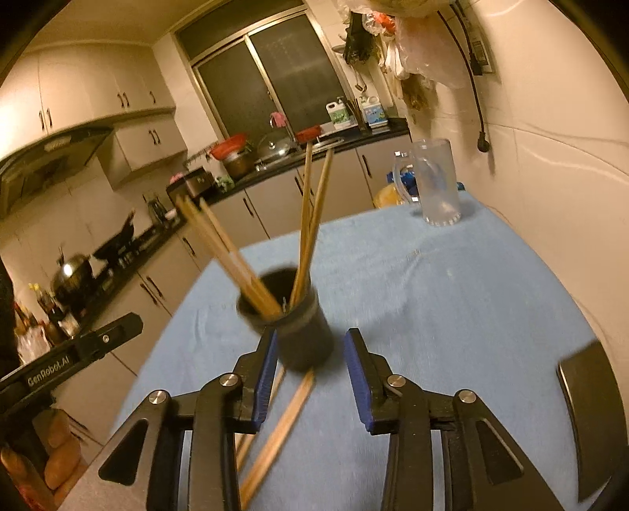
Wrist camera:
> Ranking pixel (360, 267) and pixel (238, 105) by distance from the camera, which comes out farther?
pixel (238, 105)
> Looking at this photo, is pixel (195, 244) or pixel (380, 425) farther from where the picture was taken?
pixel (195, 244)
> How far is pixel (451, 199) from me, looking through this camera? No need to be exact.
about 370 mm
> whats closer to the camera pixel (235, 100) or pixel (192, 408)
pixel (192, 408)
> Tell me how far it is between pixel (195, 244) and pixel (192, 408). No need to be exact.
about 1523 mm
